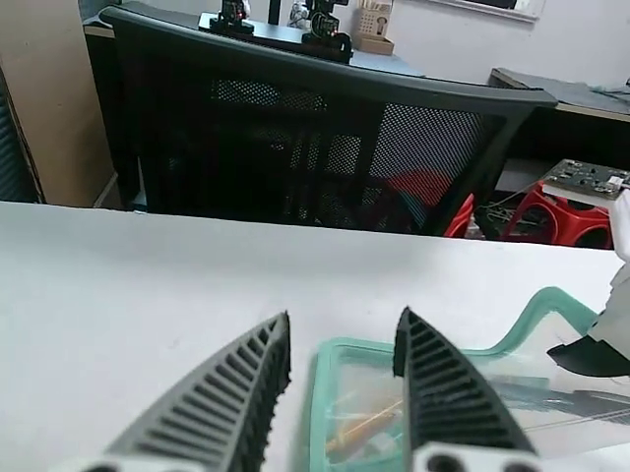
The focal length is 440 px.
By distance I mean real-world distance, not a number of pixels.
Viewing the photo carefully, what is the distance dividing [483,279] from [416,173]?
19.7 centimetres

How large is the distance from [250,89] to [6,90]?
917 millimetres

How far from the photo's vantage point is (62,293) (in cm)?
36.9

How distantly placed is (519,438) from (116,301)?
348mm

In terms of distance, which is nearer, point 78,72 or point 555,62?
point 78,72

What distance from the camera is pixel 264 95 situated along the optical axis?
0.528 meters

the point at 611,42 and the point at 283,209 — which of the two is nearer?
the point at 283,209

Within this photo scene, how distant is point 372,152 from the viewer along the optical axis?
584mm

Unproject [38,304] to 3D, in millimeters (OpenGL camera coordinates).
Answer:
(-222, -52, -357)

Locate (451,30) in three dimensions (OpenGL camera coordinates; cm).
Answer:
(69.0, 106.3, -227.7)

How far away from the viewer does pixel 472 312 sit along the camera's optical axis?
1.401 feet

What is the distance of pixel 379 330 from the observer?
1.209 ft

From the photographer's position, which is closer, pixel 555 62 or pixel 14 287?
pixel 14 287

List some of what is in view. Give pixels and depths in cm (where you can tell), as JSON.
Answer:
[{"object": "black mesh chair", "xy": [324, 129]}, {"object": "pouch", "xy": [359, 393], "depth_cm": 31.8}]

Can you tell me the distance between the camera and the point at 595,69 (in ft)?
7.860

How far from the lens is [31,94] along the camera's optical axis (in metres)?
1.208

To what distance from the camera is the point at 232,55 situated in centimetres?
44.6

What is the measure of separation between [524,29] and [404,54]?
0.619 metres
